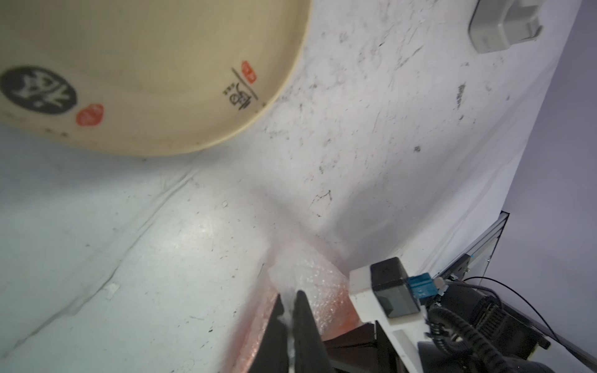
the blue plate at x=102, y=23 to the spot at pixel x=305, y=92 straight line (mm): not in the image
